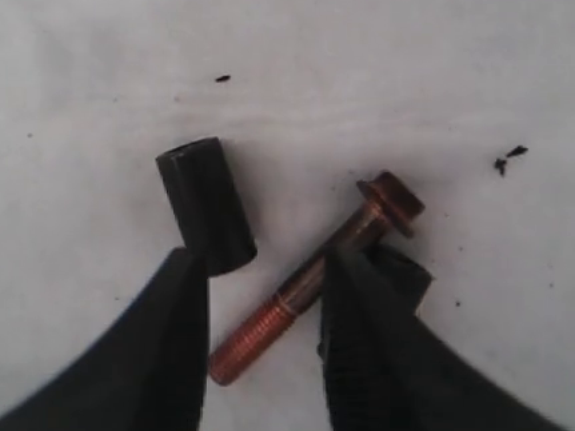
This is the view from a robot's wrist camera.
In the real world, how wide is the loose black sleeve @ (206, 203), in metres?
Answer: 0.017 metres
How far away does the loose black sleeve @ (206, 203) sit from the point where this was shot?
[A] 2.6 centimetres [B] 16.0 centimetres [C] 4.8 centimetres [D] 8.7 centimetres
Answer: [B]
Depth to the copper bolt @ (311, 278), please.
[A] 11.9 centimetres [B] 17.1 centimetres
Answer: [B]
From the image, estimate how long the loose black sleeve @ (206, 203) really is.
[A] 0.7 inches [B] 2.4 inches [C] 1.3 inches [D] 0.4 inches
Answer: [C]
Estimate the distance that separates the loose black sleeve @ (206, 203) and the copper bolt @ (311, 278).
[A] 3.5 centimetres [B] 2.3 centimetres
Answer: [A]
